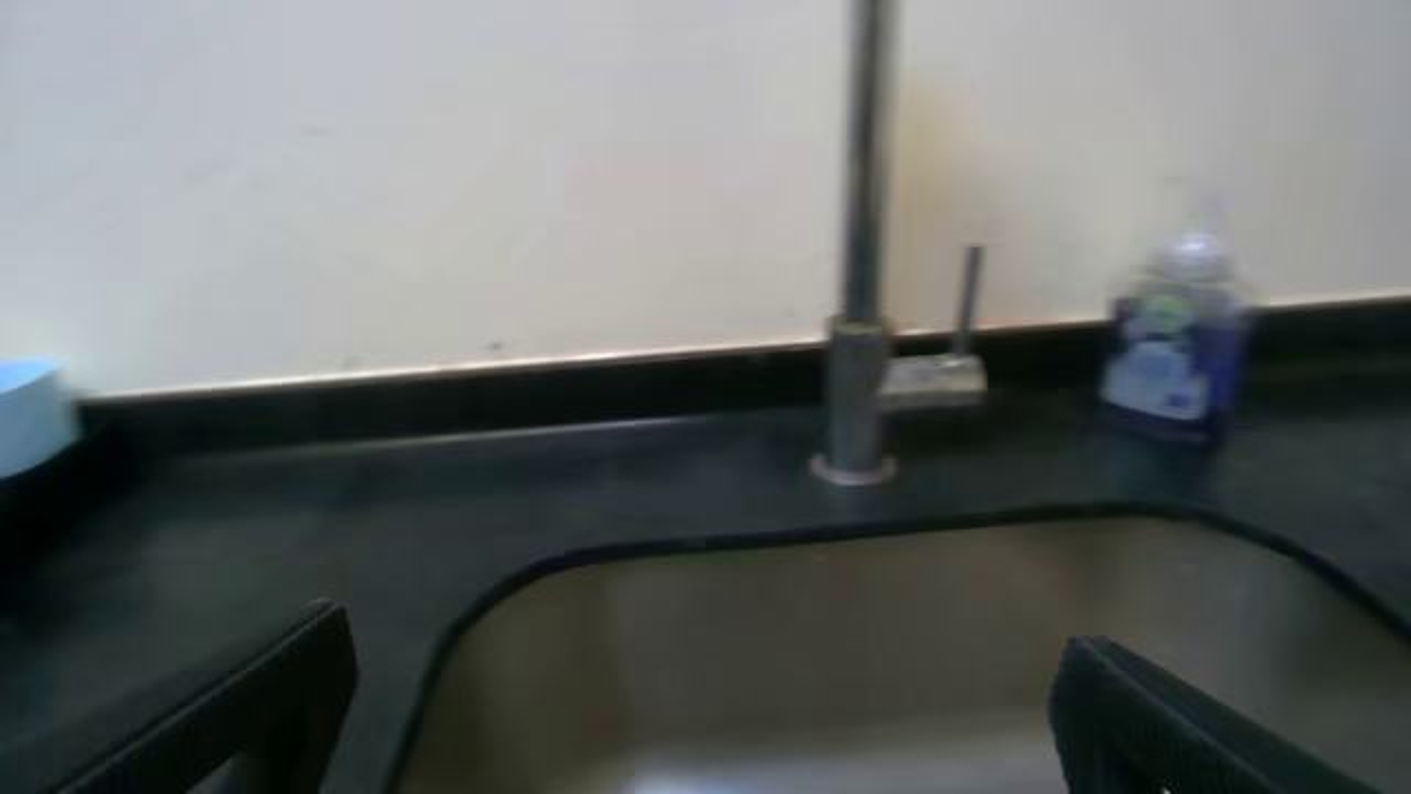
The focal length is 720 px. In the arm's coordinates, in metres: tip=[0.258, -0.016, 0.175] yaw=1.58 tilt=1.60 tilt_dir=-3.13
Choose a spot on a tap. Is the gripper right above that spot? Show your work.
Tap: at (867, 263)
Spot straight below the gripper: below the image
Gap right in the image ≈ 0.082 m
Gap up in the image ≈ 0.330 m
Image right, in the arm's axes = (cos(yaw), sin(yaw)) = (cos(1.58), sin(1.58)) = (-0.009, 1.000)
Image up, in the arm's axes = (-sin(yaw), cos(yaw)) = (-1.000, -0.009)
Move = gap right × image right + gap up × image up = 0.082 × (-0.009, 1.000) + 0.330 × (-1.000, -0.009) = (-0.331, 0.079) m
New position = tip + move = (0.258, -0.016) + (-0.331, 0.079) = (-0.073, 0.063) m
Distance to move = √((-0.331)² + 0.079²) = 0.340 m
Lined up (within 0.02 m)? 0.340 ≥ 0.02, so no
